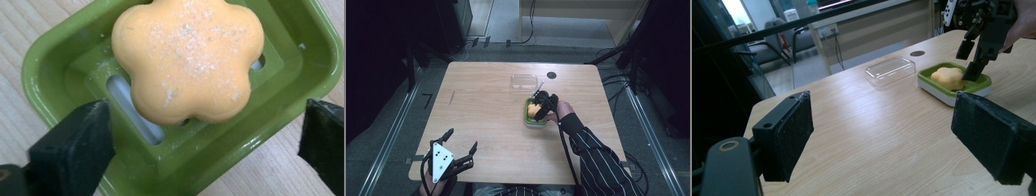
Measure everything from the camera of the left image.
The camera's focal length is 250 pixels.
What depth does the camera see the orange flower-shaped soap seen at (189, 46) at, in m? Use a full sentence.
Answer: The estimated depth of the orange flower-shaped soap seen at (189, 46) from the camera is 0.079 m.
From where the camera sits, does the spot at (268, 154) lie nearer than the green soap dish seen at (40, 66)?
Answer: no
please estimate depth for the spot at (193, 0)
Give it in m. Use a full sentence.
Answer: The depth of the spot at (193, 0) is 0.079 m.
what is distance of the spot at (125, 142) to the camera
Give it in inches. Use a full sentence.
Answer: The spot at (125, 142) is at a depth of 5.0 in.
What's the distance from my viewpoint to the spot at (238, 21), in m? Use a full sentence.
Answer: Seen from the camera, the spot at (238, 21) lies at a depth of 0.079 m.
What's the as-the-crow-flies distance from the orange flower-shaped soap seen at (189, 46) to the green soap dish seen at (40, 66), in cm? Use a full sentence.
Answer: The segment joining the orange flower-shaped soap seen at (189, 46) and the green soap dish seen at (40, 66) has a length of 6.0 cm.
